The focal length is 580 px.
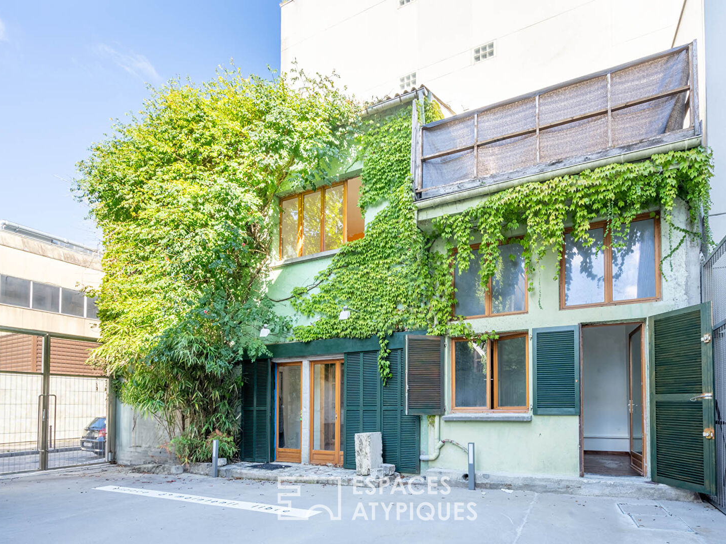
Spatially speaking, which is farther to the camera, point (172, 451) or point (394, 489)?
point (172, 451)

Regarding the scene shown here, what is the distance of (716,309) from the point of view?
24.6 feet

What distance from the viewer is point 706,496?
7.44 m

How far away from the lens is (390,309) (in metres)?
10.7

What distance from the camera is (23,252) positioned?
25950 mm

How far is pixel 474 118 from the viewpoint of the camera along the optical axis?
1017 centimetres

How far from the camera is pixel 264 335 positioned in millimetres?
12495

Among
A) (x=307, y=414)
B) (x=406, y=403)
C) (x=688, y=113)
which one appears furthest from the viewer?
(x=307, y=414)

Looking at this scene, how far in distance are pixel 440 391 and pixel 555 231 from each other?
340 centimetres

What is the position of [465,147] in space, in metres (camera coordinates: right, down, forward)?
(1.80, -2.18, 10.13)

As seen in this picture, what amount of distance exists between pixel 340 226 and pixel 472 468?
18.5 feet

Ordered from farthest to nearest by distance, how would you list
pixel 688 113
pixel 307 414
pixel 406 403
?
pixel 307 414 → pixel 406 403 → pixel 688 113

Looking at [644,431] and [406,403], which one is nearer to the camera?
[644,431]

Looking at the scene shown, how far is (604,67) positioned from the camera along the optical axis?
14.2 metres

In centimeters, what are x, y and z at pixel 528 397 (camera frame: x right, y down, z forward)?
(268, 203, 932)

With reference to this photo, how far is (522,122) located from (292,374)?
6.90m

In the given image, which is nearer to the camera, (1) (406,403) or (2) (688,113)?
(2) (688,113)

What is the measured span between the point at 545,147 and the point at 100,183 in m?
10.1

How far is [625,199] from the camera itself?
27.8 feet

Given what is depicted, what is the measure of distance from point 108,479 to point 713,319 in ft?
36.8

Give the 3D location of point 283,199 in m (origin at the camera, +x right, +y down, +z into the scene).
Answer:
(-1.85, -1.70, 13.63)

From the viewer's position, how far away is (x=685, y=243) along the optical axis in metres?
8.19

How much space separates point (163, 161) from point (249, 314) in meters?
4.09
